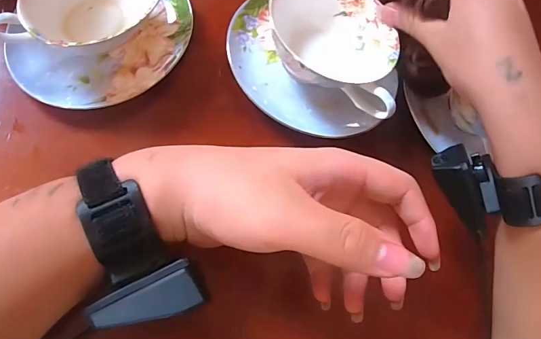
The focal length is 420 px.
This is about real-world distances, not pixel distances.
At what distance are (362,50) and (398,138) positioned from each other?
0.265ft

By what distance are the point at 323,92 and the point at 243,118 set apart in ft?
0.221

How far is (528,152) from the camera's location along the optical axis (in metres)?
0.218

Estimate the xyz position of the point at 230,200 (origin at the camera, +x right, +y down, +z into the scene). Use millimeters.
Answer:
(-19, 15, 197)

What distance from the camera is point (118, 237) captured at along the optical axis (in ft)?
0.655

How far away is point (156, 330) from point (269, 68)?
0.226 metres

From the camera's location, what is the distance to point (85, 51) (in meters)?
0.295

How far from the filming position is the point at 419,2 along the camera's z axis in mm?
266

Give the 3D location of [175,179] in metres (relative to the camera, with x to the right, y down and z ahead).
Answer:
(-0.047, 0.004, 0.204)

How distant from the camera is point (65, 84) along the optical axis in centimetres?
28.5

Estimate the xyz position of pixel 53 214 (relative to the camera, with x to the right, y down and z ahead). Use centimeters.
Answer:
(-11.1, 1.9, 19.3)

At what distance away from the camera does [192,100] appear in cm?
32.3

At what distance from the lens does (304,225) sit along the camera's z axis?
186 millimetres

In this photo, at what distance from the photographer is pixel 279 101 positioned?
1.071 ft

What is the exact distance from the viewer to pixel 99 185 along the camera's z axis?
0.204m
